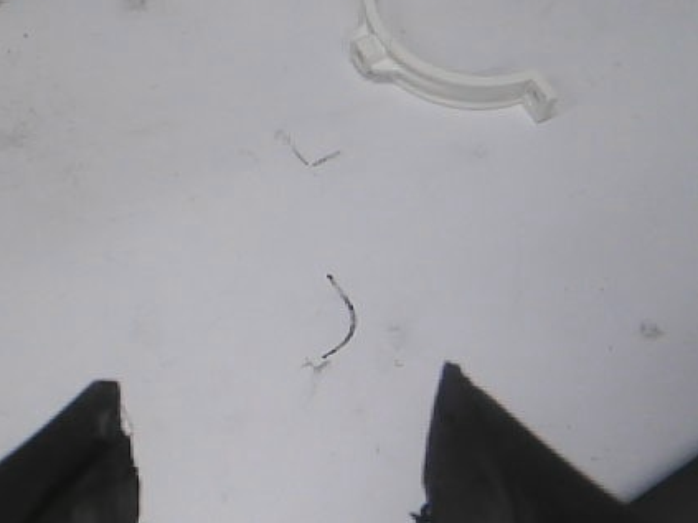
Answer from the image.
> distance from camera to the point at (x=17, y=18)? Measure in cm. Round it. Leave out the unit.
43
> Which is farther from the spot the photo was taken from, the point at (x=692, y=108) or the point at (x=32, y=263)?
point at (x=692, y=108)
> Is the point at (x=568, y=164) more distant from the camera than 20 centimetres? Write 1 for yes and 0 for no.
1
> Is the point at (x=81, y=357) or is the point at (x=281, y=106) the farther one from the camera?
point at (x=281, y=106)
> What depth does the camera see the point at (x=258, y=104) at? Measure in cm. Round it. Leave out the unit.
42
